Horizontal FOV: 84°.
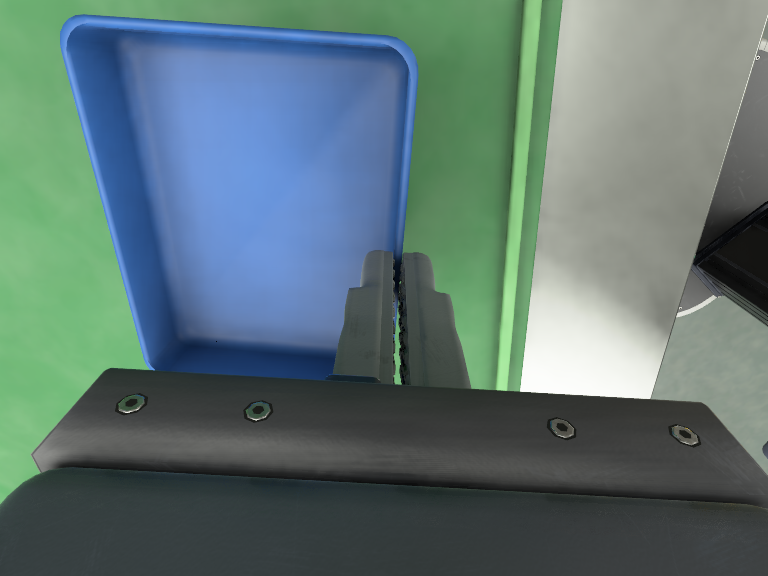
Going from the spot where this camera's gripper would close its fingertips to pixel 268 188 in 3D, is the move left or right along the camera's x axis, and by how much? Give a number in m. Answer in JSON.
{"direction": "left", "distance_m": 0.052}

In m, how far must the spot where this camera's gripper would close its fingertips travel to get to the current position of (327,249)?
0.038

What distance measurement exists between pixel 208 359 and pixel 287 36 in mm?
144

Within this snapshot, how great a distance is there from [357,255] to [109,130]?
0.333ft

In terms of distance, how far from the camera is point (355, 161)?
16.6cm

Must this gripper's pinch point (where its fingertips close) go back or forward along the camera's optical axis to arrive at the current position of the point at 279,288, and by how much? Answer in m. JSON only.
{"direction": "forward", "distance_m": 0.033}

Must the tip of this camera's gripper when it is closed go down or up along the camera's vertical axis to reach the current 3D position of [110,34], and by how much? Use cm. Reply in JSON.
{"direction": "up", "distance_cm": 8.0}

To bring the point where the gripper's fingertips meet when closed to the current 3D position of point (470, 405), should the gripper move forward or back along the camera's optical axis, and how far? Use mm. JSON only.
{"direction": "back", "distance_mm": 90}

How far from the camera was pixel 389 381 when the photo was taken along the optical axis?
9.7cm

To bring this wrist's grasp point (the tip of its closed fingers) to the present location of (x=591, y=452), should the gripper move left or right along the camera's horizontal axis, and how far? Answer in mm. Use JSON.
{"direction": "right", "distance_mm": 28}

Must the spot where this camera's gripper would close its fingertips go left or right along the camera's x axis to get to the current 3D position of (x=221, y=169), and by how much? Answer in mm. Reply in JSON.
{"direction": "left", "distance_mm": 70}

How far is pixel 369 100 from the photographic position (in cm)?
15.5

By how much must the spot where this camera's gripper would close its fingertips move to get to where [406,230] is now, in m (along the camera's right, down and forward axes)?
(0.008, -0.028, 0.078)

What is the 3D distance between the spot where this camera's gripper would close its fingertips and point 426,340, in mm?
57

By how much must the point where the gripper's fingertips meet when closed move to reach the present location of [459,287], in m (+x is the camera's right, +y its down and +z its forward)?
(0.041, 0.005, 0.095)

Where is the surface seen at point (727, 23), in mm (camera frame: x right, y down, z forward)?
(162, -124, 200)

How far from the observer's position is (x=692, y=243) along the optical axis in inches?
9.96

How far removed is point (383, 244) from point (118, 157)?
0.345 feet

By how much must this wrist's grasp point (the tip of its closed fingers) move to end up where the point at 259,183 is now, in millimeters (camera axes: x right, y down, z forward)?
(-56, -37, 9)

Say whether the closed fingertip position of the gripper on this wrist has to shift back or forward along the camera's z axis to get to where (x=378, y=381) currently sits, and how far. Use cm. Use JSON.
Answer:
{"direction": "back", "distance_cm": 7.2}
